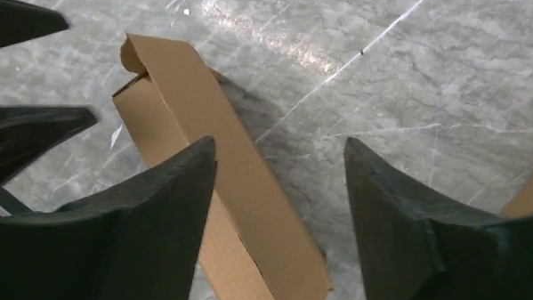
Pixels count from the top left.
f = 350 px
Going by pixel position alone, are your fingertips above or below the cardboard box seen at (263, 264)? Above.
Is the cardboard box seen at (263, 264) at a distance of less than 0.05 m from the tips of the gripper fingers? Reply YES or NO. NO.
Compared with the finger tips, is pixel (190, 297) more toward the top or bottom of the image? Bottom.
